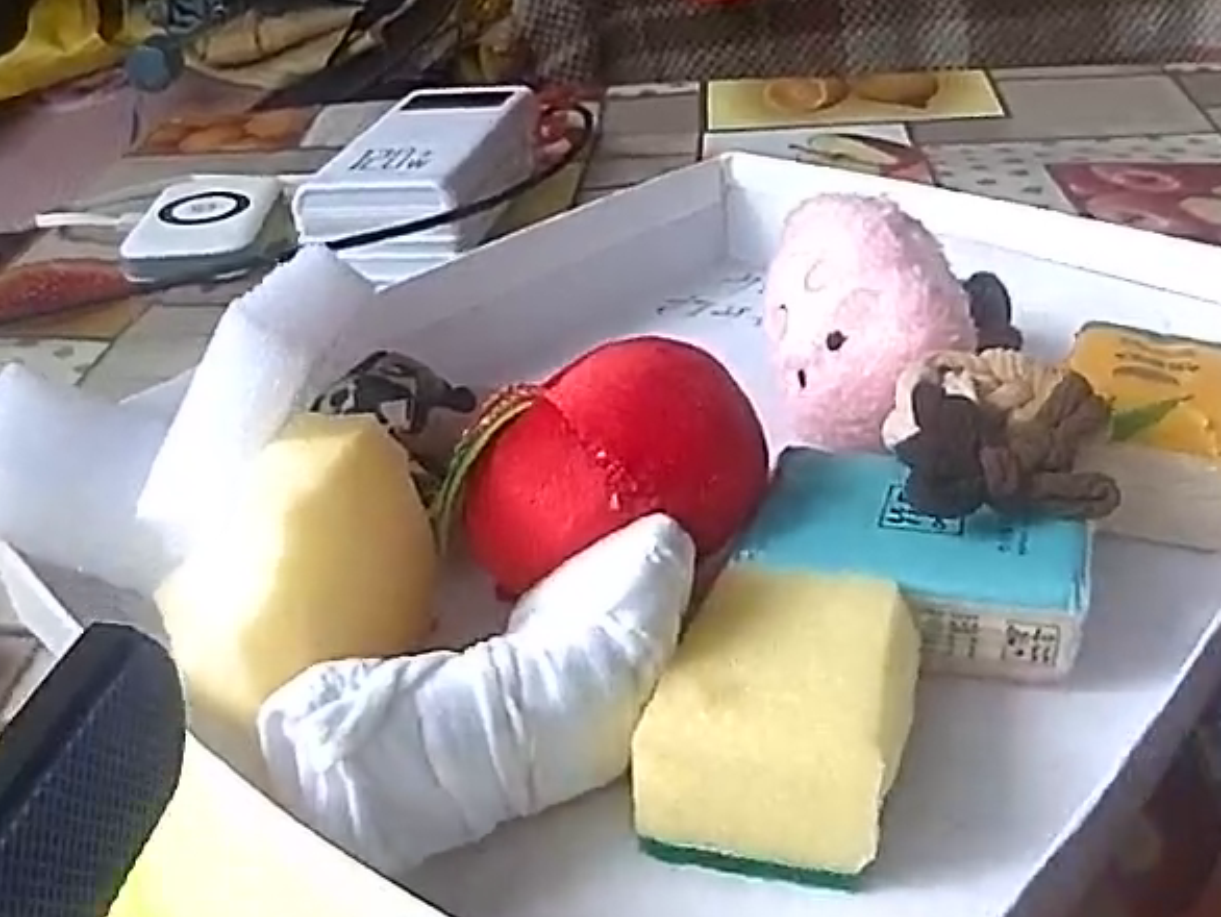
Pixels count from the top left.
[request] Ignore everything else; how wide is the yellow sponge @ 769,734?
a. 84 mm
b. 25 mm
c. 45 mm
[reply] c. 45 mm
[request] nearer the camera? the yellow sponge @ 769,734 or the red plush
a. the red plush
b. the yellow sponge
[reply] b. the yellow sponge
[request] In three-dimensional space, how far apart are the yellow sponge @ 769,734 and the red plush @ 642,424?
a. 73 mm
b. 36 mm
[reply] a. 73 mm
